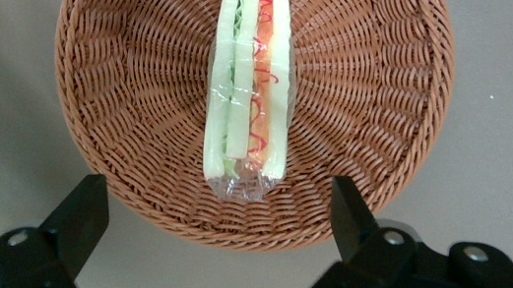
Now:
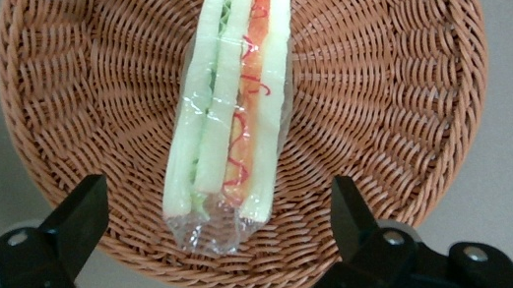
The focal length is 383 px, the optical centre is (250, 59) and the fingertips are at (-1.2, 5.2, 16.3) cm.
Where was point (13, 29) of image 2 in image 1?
[68, 45]
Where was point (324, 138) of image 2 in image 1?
[327, 117]
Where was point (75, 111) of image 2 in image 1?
[118, 109]
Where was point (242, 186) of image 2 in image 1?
[262, 152]
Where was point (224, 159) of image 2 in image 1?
[246, 133]
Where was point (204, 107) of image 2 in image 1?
[228, 95]
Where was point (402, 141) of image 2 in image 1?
[391, 114]
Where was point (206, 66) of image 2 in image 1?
[226, 63]
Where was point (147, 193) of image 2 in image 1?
[181, 174]
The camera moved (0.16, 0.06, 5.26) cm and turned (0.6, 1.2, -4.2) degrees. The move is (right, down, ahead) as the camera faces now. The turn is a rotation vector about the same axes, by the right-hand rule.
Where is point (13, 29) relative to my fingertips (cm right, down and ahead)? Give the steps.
Same point in image 1: (68, 45)
Lens distortion: small
Without the rotation = (68, 45) rotated by (-0.6, -1.2, 4.2) degrees = (60, 35)
Parallax in x = 60 - 13 = 47 px
Pixels from centre = 60 - 250 = -190 px
Depth = (focal length * move right - pixels from centre * move ahead) / parallax = (383 * 0.16 - (-190) * 5.26) / 47 = (61.28 - (-999.4)) / 47 = 1060.68 / 47 = 22.6 cm
Right of the camera = (x - centre x) * depth / focal length = (13 - 250) * 22.6 / 383 = -14.0 cm
Down from the camera = (y - centre y) * depth / focal length = (29 - 59) * 22.6 / 383 = -1.8 cm
From the fingertips = (right, down, depth) - fingertips = (-14.0, -1.8, 22.6) - (-1.2, 5.2, 16.3) = (-12.8, -7.0, 6.3) cm
Is that point where the fingertips would close? no
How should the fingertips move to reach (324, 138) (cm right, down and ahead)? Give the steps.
Same point in image 1: (327, 117)
Lens distortion: small
Without the rotation = (327, 117) rotated by (-0.6, -1.2, 4.2) degrees = (314, 126)
Parallax in y = 126 - 138 = -12 px
Pixels from centre = 126 - 59 = 67 px
Depth = (focal length * move down - pixels from centre * move ahead) / parallax = (383 * 0.06 - 67 * 5.26) / (-12) = (22.98 - 352.42) / (-12) = -329.44 / (-12) = 27.5 cm
Right of the camera = (x - centre x) * depth / focal length = (324 - 250) * 27.5 / 383 = 5.3 cm
Down from the camera = (y - centre y) * depth / focal length = (138 - 59) * 27.5 / 383 = 5.7 cm
From the fingertips = (right, down, depth) - fingertips = (5.3, 5.7, 27.5) - (-1.2, 5.2, 16.3) = (6.5, 0.5, 11.2) cm
Is that point where the fingertips would close? no
